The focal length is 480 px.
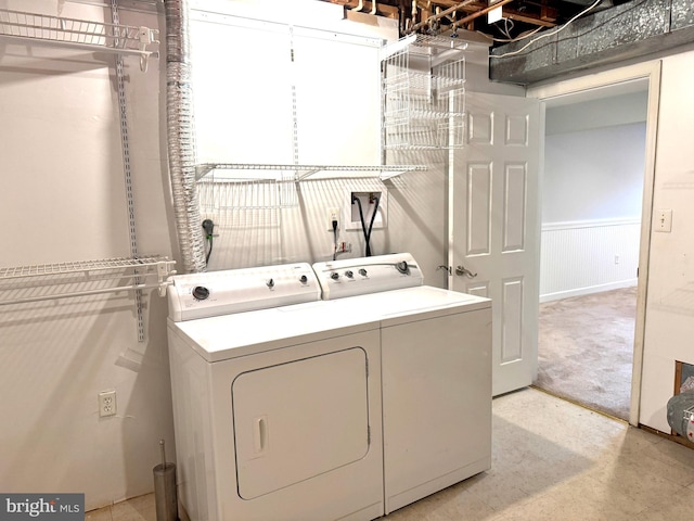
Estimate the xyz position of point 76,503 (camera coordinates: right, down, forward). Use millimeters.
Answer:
(-1169, 1047, 2066)

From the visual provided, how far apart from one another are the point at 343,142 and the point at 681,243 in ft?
6.03

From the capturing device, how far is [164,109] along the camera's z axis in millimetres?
2119

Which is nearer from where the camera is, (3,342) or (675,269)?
(3,342)

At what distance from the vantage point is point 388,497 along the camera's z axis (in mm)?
2031

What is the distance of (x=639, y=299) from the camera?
8.78 feet

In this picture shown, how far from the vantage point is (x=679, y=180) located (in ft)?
8.05

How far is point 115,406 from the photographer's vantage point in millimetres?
2137

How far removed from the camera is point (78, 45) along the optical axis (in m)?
1.83

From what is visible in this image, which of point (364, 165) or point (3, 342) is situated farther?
point (364, 165)

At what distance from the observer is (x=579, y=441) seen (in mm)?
2617

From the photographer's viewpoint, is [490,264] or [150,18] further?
[490,264]

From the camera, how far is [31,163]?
1914mm

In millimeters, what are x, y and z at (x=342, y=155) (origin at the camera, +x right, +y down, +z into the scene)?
(-27, -569, 2602)

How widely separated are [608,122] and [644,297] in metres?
2.77

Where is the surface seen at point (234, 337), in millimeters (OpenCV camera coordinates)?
(-408, 278, 1737)

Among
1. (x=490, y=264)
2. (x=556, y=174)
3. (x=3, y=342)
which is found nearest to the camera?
(x=3, y=342)

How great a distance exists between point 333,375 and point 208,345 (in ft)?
1.59

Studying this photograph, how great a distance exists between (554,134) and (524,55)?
2.65 meters

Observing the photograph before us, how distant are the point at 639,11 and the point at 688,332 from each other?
161cm

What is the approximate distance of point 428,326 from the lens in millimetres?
2051

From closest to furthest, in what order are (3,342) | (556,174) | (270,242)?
(3,342), (270,242), (556,174)

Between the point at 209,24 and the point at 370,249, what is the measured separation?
138 centimetres
